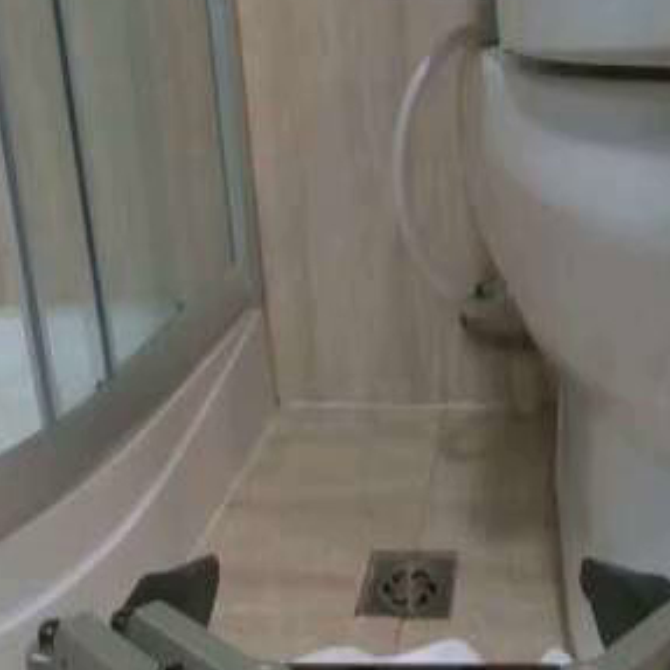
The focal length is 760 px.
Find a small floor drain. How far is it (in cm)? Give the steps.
Pixel: (409, 584)
Edges: (363, 584), (454, 584)
Size in pixels = 454 - 363 = 91 px
Real size ≈ 10.2 cm
Depth = focal length · real size / size in pixels = 760 · 10.2 / 91 = 85.2 cm
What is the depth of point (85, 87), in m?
0.773
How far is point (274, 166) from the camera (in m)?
1.122
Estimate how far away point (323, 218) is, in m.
1.128
